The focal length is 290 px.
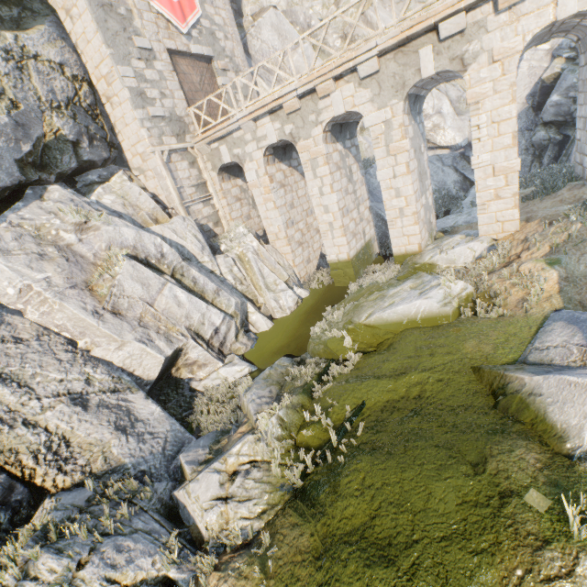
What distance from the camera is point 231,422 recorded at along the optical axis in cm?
852

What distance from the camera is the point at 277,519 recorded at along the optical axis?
5008mm

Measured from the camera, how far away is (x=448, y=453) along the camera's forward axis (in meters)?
4.34

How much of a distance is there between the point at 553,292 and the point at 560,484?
475 centimetres

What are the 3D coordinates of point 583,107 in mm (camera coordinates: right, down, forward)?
(9489, -6071, 9594)

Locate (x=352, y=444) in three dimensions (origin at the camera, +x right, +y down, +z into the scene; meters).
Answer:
(1.13, 2.88, 5.60)

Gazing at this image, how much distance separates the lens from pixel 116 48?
38.0ft

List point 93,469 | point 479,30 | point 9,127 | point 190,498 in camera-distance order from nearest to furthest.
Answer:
1. point 190,498
2. point 93,469
3. point 479,30
4. point 9,127

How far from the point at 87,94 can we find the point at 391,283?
46.9ft

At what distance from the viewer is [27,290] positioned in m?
7.97

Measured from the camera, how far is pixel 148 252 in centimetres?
1030

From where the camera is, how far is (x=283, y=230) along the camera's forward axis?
1423 centimetres

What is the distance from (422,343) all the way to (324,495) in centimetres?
388

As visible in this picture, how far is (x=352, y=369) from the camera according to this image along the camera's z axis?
294 inches

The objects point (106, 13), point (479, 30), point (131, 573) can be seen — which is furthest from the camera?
point (106, 13)

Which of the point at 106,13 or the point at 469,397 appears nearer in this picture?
the point at 469,397

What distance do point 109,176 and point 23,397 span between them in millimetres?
9739

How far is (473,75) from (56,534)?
14260 millimetres

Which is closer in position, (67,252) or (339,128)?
(67,252)

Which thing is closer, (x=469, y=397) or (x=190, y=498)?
(x=469, y=397)

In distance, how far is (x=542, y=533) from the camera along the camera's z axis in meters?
3.17

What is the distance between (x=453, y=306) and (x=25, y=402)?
10505mm

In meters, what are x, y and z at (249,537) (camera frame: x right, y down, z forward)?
(-0.74, 4.15, 4.98)
